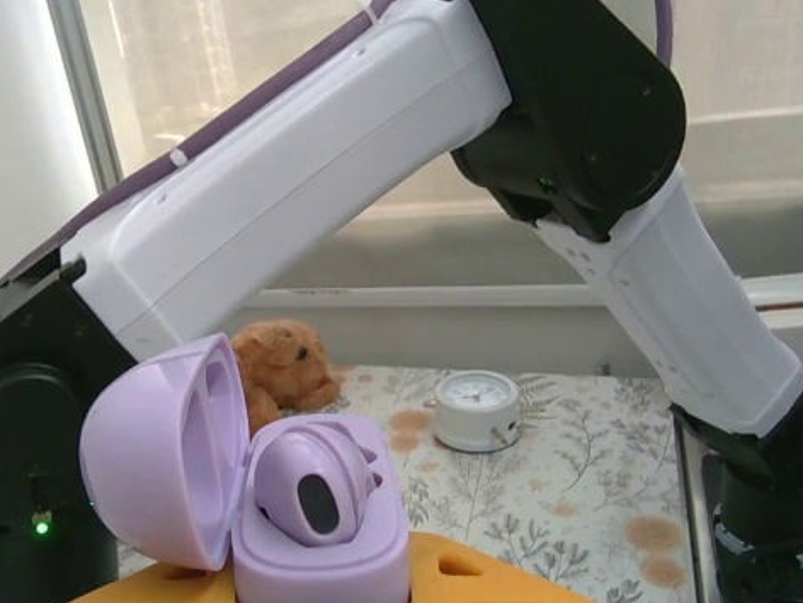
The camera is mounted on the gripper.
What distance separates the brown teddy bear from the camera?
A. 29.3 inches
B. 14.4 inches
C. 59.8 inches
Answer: A.
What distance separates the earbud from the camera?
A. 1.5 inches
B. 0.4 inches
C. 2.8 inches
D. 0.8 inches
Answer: C.
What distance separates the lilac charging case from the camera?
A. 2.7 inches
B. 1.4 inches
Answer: A.
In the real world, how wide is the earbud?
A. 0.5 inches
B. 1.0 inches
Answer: A.
